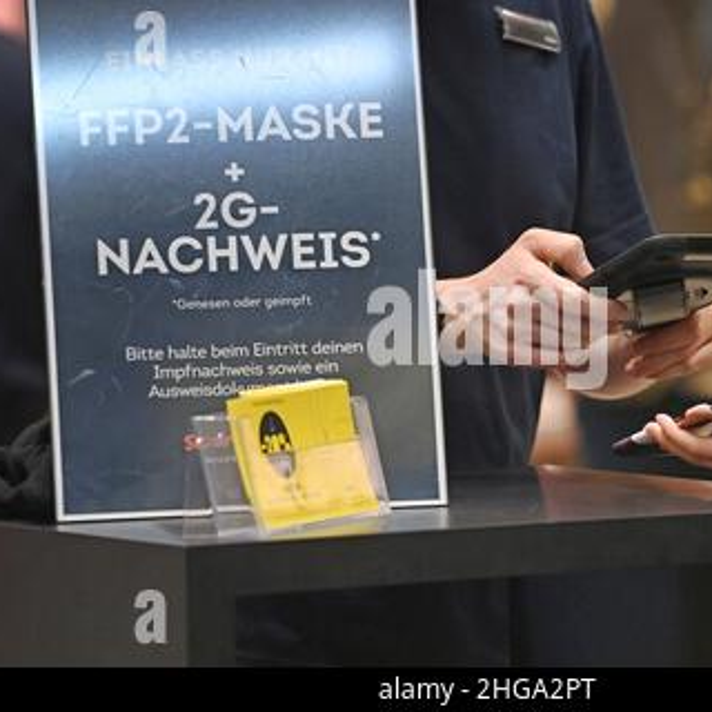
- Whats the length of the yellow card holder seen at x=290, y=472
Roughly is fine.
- 0.14 metres
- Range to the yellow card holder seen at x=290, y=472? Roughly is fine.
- 2.24 metres
